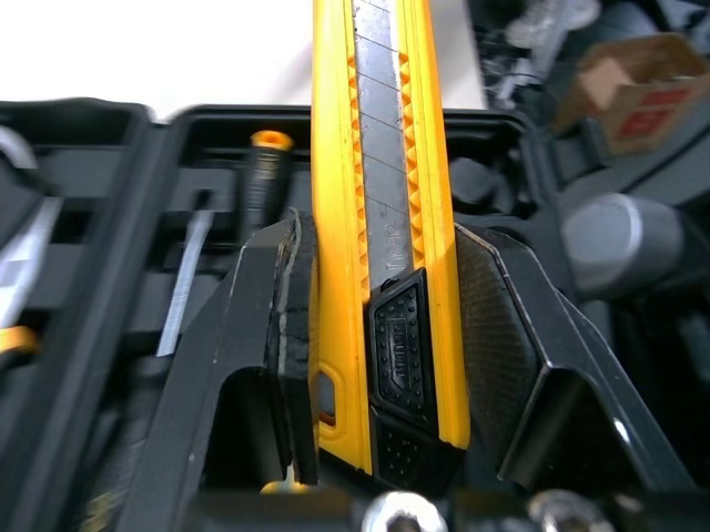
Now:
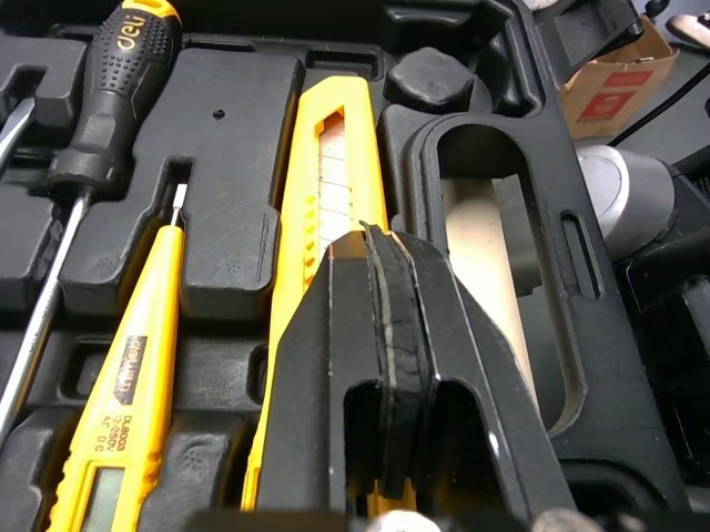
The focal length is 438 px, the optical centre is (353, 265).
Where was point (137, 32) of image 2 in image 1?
[273, 166]
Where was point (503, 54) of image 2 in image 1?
[517, 163]
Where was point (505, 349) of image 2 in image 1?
on the gripper
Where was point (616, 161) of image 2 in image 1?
[627, 207]
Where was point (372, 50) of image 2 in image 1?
hidden
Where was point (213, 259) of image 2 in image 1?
hidden
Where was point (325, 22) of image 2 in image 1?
hidden
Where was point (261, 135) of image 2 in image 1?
hidden
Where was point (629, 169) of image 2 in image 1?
[639, 215]
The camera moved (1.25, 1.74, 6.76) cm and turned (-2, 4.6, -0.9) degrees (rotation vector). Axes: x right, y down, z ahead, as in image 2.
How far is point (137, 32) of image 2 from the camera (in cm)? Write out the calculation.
Same point in image 1: (273, 166)
Lens distortion: small
With the camera's turn undone = (273, 166) rotated by (2, -4.6, 0.9) degrees = (237, 146)
Disparity in y = 146 − 32 = 114 px
Pixels from centre = 146 − 265 = -119 px
Depth = (focal length × move down − pixels from centre × move ahead) / disparity = (438 × 1.74 − (-119) × 6.76) / 114 = (762.12 − (-804.44)) / 114 = 1566.56 / 114 = 13.7 cm
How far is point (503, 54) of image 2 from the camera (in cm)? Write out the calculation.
Same point in image 1: (517, 163)
Lens distortion: small
With the camera's turn undone = (517, 163) rotated by (2, -4.6, 0.9) degrees = (481, 152)
Disparity in y = 152 − 54 = 98 px
Pixels from centre = 152 − 265 = -113 px
Depth = (focal length × move down − pixels from centre × move ahead) / disparity = (438 × 1.74 − (-113) × 6.76) / 98 = (762.12 − (-763.88)) / 98 = 1526 / 98 = 15.6 cm
